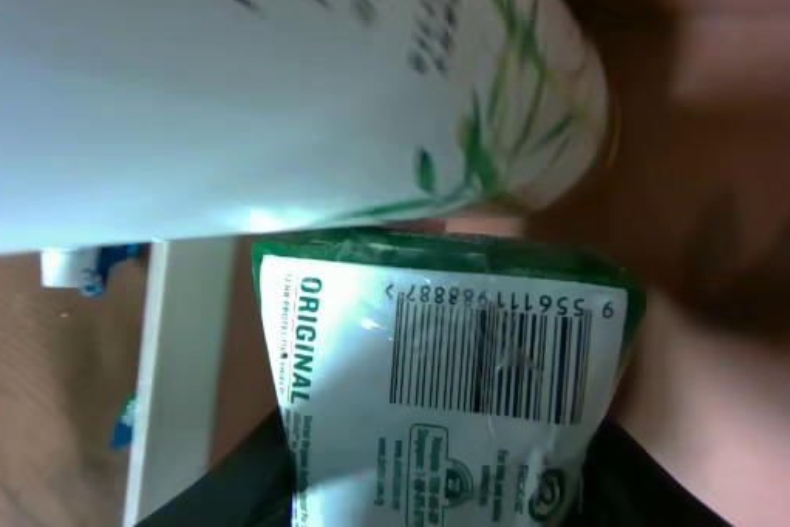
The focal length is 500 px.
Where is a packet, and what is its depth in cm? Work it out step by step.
Pixel: (450, 339)
Endpoints: (274, 377), (617, 377)
Size in pixels = 617 − 274 = 343 px
Real size ≈ 4.6 cm
Depth = focal length × real size ÷ size in pixels = 500 × 4.6 ÷ 343 = 6.7 cm
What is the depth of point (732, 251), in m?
0.118
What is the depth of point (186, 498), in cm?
6.2
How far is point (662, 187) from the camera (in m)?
0.125
